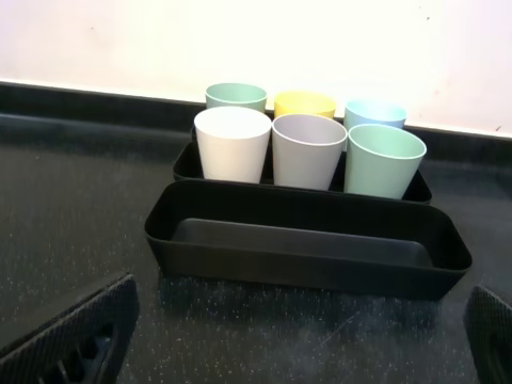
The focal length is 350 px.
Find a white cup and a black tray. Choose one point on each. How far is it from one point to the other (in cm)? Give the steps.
White cup: pixel (233, 127), depth ≈ 36.5 cm
Black tray: pixel (254, 233), depth ≈ 34.1 cm
Offset across the image ≈ 11.1 cm
Depth offset = 36.5 − 34.1 = 2.4 cm
Distance = √(offset across the image² + depth offset²) = √(11.1² + 2.4²) = 11.4 cm
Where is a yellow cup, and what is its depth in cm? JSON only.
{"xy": [294, 101], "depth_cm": 46.0}
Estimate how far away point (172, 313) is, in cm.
25.9
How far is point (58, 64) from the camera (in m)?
0.493
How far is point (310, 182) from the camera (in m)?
0.355
